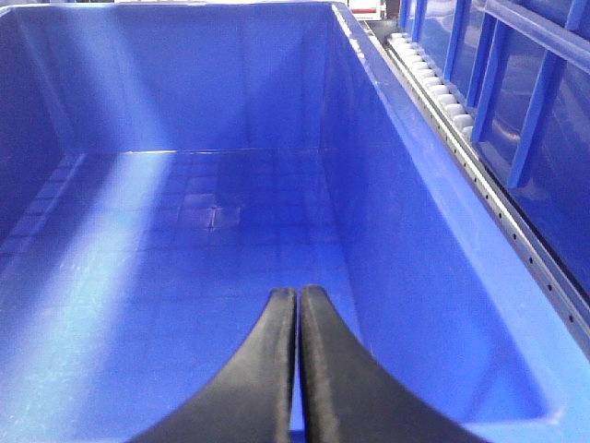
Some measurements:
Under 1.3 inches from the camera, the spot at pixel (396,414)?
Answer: No.
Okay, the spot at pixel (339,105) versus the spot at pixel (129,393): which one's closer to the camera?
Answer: The nearer one is the spot at pixel (129,393).
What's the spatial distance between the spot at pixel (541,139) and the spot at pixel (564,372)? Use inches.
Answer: Roughly 14.1 inches in a straight line.
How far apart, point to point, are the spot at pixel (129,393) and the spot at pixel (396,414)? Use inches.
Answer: My estimate is 10.8 inches.
